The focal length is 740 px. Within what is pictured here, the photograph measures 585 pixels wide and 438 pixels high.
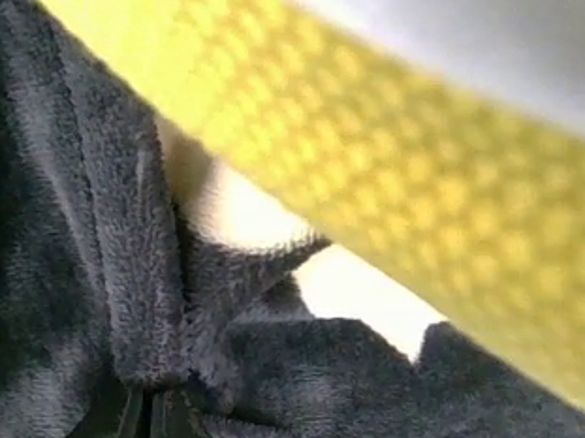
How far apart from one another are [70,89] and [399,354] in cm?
8.8

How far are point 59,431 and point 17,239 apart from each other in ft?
0.13

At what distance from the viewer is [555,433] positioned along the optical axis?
167 millimetres

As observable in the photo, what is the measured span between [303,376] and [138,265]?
0.05m

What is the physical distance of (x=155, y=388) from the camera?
0.14m

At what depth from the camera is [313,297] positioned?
157 mm

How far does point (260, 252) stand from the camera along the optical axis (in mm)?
145

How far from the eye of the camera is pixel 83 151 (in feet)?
0.42

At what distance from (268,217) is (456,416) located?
0.206 ft

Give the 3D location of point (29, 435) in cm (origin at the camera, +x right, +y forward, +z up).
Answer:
(-5.2, 13.8, -4.3)

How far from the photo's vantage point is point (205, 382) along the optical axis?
14.6cm

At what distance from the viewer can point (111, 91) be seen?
5.08 inches

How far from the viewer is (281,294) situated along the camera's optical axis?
0.506ft

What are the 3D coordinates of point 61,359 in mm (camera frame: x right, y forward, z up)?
(-45, 138, -27)

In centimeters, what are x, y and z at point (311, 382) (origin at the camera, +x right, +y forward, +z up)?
(0.4, 15.6, -3.5)

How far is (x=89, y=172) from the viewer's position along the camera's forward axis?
5.09 inches
